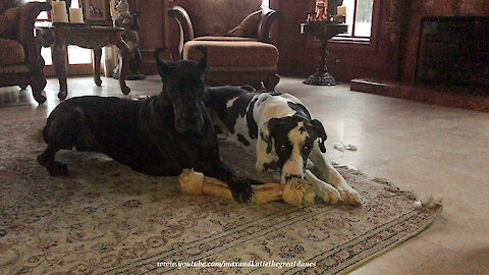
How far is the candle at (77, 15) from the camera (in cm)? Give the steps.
Opposite edges: (76, 7), (76, 23)
Physical span ≈ 14.7 cm
Span in the image = 23 - 7 = 16 px
Focal length ≈ 420 px
Depth = focal length * physical span / span in the image = 420 * 14.7 / 16 = 385.9 cm
